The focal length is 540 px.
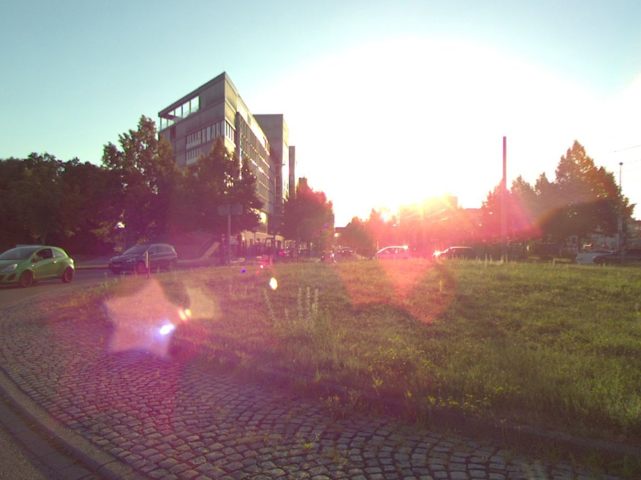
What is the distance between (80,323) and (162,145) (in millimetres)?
41812

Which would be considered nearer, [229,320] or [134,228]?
[229,320]

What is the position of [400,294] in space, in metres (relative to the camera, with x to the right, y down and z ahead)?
(1.64, 1.11, 11.30)

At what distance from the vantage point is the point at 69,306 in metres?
11.8

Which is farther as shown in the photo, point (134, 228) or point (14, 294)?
point (134, 228)

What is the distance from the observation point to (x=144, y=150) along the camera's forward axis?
1836 inches

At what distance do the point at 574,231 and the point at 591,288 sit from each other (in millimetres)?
63093

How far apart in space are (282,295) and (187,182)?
4266cm

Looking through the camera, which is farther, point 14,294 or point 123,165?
point 123,165

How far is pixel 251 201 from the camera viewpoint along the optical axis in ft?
184

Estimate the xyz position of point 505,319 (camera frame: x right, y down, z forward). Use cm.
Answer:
(275, 115, 819)

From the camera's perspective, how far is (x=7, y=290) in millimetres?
18126

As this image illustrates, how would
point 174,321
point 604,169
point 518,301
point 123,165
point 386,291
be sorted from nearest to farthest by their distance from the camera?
point 174,321 < point 518,301 < point 386,291 < point 123,165 < point 604,169

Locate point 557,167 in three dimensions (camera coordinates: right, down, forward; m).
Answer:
(31.01, -9.22, 72.06)

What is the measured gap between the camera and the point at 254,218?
5583 centimetres

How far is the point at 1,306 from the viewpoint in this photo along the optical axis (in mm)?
13090

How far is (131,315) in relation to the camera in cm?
922

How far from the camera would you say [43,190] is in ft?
133

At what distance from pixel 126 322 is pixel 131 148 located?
1797 inches

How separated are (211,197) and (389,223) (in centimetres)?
3461

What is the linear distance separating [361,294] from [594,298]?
15.2 feet

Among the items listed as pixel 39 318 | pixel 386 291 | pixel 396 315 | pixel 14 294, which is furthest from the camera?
pixel 14 294

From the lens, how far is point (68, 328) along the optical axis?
8723 millimetres
